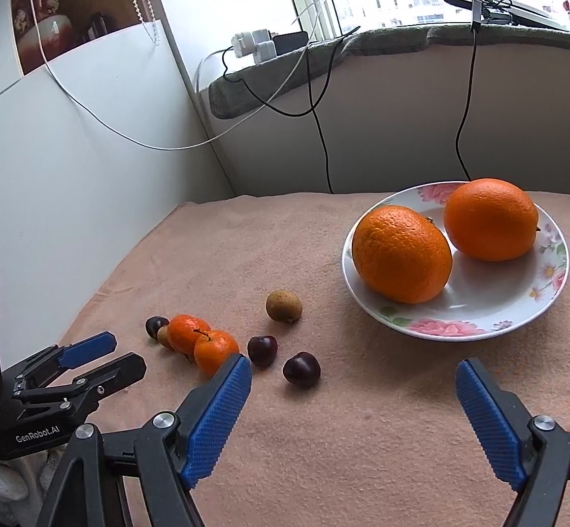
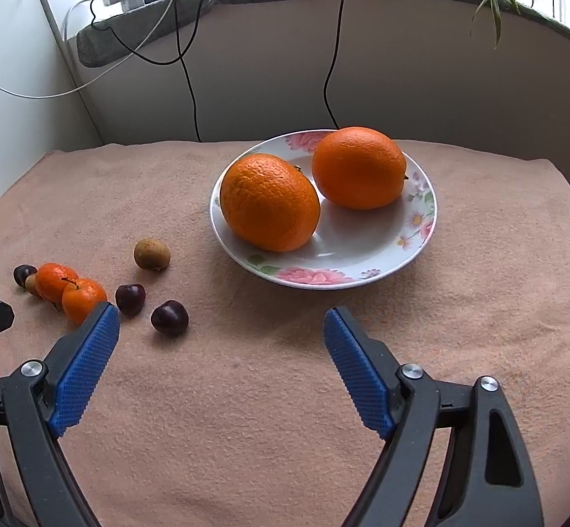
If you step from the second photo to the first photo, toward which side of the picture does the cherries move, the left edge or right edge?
right edge
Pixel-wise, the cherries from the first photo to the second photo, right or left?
left
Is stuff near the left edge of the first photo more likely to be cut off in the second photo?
yes
